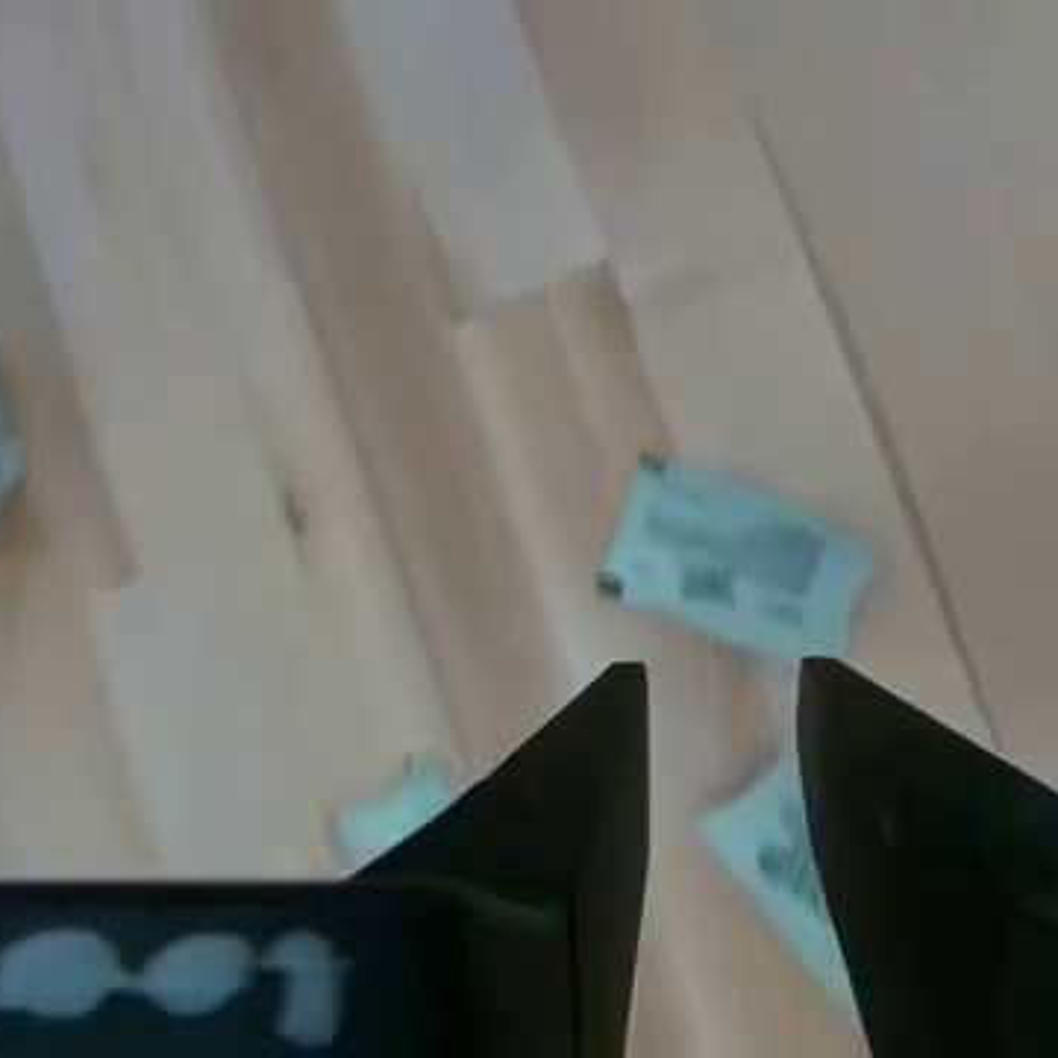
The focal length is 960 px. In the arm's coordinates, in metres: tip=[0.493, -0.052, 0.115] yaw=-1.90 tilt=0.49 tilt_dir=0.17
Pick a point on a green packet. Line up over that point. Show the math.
Green packet: at (727, 559)
Where the gripper would land: (811, 656)
Error right in the image ≈ -0.018 m
Error up in the image ≈ 0.022 m
Image right, in the arm's axes = (cos(yaw), sin(yaw)) = (cos(-1.90), sin(-1.90)) = (-0.323, -0.946)
Image up, in the arm's axes = (-sin(yaw), cos(yaw)) = (0.946, -0.323)
Move = error right × image right + error up × image up = -0.018 × (-0.323, -0.946) + 0.022 × (0.946, -0.323) = (0.027, 0.010) m
Target = tip + move = (0.493, -0.052) + (0.027, 0.010) = (0.520, -0.042) m
Length of the move = √(0.027² + 0.010²) = 0.029 m
Lined up already (within 0.02 m)? 0.029 ≥ 0.02, so no
